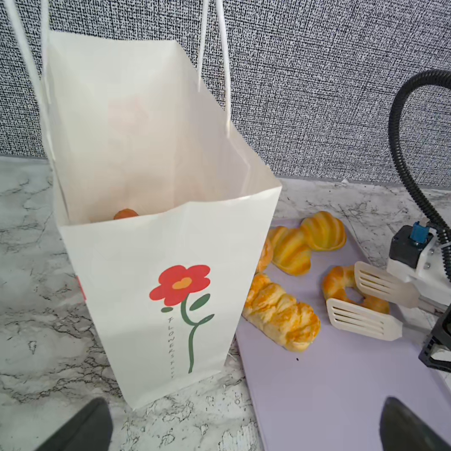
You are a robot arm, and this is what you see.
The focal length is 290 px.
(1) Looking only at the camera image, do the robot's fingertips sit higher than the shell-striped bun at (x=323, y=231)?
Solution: no
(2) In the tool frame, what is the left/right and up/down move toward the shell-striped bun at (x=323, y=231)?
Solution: right by 14.3 cm / down by 10.6 cm
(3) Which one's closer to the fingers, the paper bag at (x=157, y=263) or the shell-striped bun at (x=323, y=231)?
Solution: the paper bag
